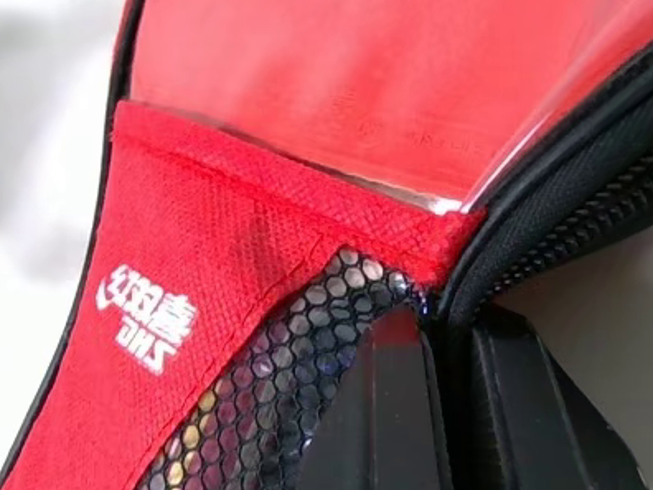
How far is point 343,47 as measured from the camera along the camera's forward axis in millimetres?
120

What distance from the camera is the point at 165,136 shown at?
142 millimetres

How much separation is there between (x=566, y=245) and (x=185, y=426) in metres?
0.075

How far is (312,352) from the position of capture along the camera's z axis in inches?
4.06

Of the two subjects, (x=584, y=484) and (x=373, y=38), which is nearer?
(x=584, y=484)

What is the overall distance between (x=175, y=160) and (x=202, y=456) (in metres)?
0.060

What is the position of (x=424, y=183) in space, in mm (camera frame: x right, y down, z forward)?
(15, -9, 101)

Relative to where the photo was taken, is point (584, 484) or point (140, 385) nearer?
point (584, 484)

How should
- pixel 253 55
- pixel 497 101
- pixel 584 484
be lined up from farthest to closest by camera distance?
pixel 253 55
pixel 497 101
pixel 584 484

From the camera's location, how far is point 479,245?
0.081m

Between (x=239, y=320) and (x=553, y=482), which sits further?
(x=239, y=320)

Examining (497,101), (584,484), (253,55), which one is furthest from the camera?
(253,55)

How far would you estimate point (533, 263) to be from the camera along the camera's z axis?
0.260 ft

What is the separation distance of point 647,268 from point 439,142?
0.036m

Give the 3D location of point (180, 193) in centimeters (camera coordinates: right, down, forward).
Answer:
(-2.9, -1.0, 13.3)

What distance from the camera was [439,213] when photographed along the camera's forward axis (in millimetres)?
90

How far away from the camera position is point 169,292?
131mm

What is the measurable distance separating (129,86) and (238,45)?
43 millimetres

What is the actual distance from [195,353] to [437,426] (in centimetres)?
6.4

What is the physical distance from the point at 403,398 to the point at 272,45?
88 mm

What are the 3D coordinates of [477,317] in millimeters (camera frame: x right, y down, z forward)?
(19, 9, 82)

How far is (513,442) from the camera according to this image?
64 millimetres

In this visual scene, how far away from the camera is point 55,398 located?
0.154 m
